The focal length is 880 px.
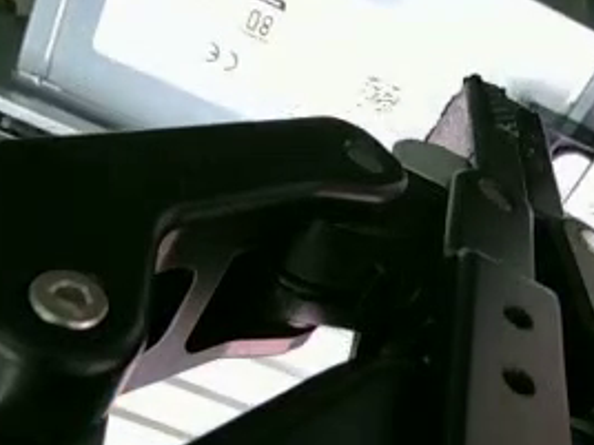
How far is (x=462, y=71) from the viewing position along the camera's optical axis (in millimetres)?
212

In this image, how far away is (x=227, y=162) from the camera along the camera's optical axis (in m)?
0.103

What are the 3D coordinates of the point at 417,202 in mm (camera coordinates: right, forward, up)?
(17, 119, 3)

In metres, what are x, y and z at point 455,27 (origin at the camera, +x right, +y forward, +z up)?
(0.038, 0.206, 0.047)

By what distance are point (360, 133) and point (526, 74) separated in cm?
10.5

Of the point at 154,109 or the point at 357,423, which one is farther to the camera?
the point at 154,109

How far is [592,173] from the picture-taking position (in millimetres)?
207

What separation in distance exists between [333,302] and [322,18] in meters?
0.116

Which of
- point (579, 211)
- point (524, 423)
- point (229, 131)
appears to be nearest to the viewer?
point (524, 423)

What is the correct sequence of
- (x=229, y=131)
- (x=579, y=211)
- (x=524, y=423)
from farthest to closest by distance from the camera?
(x=579, y=211), (x=229, y=131), (x=524, y=423)

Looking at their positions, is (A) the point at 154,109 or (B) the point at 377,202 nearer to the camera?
(B) the point at 377,202

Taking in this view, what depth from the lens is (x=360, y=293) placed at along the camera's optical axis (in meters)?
0.112

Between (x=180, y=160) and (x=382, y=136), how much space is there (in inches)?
5.13

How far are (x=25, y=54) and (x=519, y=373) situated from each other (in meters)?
0.180

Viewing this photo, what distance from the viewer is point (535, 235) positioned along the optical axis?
12.2 cm

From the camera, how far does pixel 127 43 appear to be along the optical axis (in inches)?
8.75

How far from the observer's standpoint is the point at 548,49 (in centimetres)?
20.4

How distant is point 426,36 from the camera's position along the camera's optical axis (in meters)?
0.208

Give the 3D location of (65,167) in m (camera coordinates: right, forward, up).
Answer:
(-0.023, 0.092, 0.006)

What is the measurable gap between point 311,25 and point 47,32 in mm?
65

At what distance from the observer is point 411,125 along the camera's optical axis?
0.222 metres

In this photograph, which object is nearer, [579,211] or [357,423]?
[357,423]

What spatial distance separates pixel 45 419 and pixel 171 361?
0.026 metres
